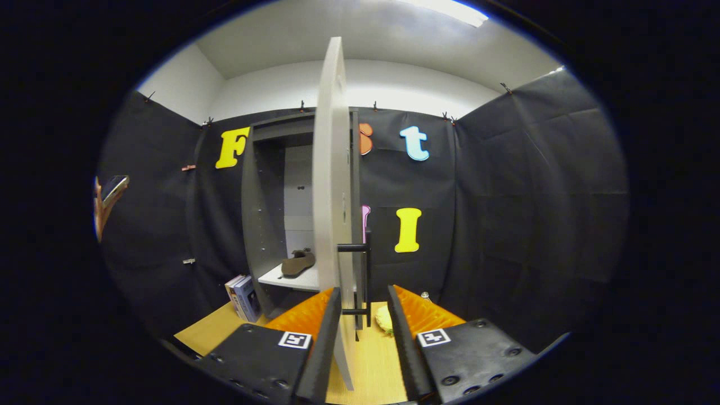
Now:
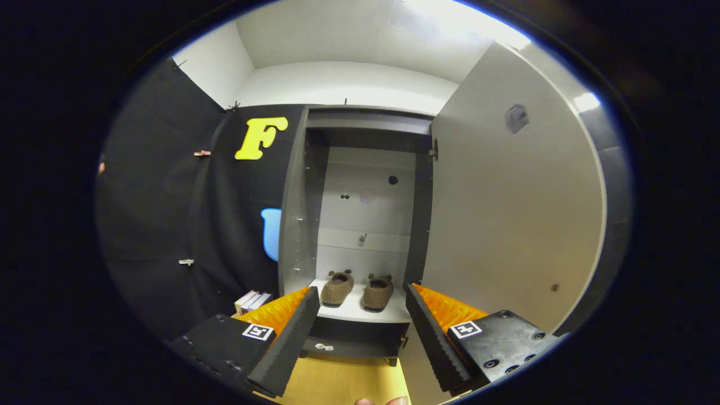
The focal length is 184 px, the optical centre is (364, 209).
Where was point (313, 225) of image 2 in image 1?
[275, 214]
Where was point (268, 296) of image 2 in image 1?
[250, 278]
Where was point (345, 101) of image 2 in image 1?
[302, 104]
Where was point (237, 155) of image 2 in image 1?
[217, 165]
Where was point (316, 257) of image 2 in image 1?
[285, 240]
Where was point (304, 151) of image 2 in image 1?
[254, 159]
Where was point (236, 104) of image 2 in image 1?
[210, 120]
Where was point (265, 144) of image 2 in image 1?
[238, 152]
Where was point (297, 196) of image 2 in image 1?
[253, 193]
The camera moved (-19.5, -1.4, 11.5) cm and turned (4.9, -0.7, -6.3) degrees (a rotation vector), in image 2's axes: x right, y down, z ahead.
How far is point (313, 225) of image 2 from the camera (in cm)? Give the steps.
Same point in image 1: (275, 214)
Lens distortion: too large to triangulate
Depth ~ 61.7 cm
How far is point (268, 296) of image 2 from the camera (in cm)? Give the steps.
Same point in image 1: (250, 278)
Lens distortion: too large to triangulate
Depth ~ 53.6 cm
